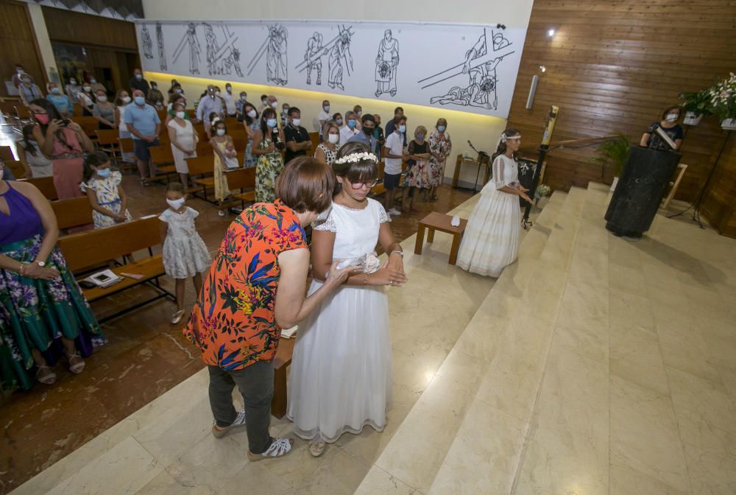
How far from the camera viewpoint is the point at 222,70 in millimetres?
12195

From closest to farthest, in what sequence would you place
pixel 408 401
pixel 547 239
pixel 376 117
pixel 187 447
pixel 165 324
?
1. pixel 187 447
2. pixel 408 401
3. pixel 165 324
4. pixel 547 239
5. pixel 376 117

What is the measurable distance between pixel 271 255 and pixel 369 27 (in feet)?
31.0

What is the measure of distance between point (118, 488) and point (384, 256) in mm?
3379

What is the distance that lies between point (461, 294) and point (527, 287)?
28.6 inches

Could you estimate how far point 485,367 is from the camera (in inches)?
108

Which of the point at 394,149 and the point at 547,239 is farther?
the point at 394,149

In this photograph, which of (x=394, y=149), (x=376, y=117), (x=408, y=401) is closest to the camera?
(x=408, y=401)

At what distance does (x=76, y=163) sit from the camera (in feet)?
13.7

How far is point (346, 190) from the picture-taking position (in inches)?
71.7

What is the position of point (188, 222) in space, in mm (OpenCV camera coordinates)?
(-1704, -234, 3232)

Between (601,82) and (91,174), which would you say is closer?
(91,174)

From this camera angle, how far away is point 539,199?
279 inches

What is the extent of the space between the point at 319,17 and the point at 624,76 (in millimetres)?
7676

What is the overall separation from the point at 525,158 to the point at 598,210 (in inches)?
97.9

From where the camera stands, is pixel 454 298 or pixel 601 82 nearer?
pixel 454 298

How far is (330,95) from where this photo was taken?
10.4 m

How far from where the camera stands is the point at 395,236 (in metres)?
5.71

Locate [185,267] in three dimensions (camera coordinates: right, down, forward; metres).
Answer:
(-1.77, 0.20, 3.31)

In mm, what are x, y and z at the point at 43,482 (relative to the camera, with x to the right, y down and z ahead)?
(-1785, 1290, 1871)

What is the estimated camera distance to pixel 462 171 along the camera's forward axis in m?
9.10

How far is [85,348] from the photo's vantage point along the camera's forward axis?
9.36ft

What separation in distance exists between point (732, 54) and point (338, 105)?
27.8 ft
